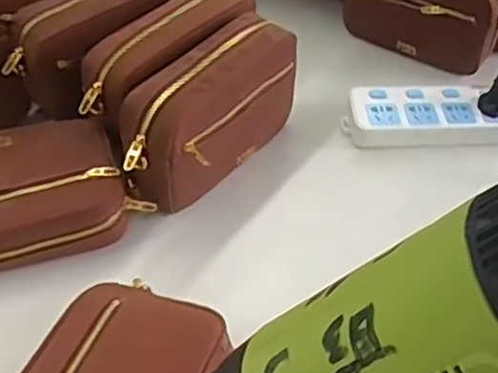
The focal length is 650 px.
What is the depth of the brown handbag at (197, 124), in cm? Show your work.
Opposite edges: (126, 174), (296, 47)
Physical size ≈ 19.8 cm
Size in the image = √((296 - 126)² + (174 - 47)²) = 212 px
Distance from the camera = focal length × physical size / size in the image = 650 × 19.8 / 212 = 60.7 cm
